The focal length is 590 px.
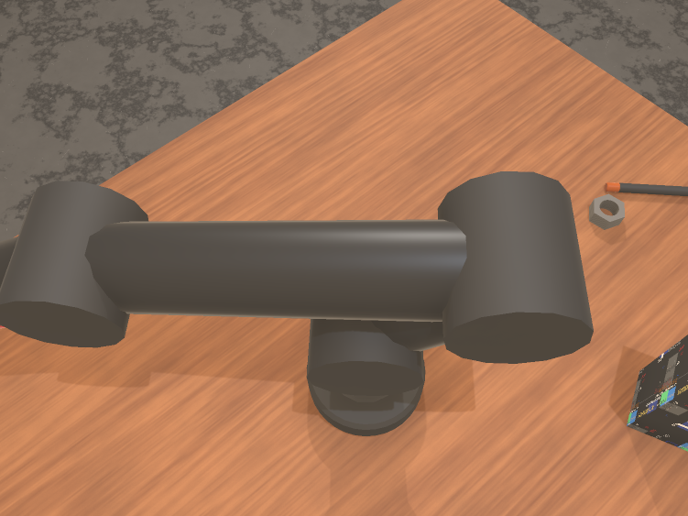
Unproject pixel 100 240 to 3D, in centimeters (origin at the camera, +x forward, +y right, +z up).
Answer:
(39.0, -16.2, 1.2)

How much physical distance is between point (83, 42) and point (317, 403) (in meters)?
1.87

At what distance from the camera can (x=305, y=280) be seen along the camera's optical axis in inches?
14.12

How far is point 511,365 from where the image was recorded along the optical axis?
0.58m

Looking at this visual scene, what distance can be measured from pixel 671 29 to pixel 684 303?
1.68 m

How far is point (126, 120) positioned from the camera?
1.80 metres

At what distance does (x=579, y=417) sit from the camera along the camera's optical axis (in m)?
0.56

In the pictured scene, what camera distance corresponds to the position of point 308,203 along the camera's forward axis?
679mm

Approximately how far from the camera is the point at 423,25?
816 millimetres

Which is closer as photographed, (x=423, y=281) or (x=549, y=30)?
(x=423, y=281)

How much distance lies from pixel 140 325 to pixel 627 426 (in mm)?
488

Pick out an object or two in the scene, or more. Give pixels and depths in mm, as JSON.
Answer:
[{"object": "nut", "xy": [609, 205], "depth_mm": 657}]

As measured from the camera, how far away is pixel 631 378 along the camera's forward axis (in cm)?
57.1

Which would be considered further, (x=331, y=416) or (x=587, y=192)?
(x=587, y=192)

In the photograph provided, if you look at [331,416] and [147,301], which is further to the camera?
[331,416]

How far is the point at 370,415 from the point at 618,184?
38.9cm

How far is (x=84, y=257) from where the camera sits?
38.6 cm

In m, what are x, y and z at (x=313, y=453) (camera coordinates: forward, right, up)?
(0.546, -0.028, -0.181)
